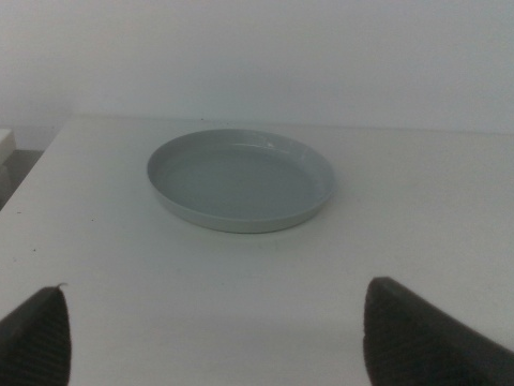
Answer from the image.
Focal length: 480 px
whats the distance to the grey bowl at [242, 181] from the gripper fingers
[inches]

The separation between the fingertips and the grey bowl at [242, 181] measures 14.5 inches.

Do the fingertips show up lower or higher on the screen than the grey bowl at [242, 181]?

The fingertips are lower in the 2D image.

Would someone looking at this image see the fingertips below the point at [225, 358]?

No.

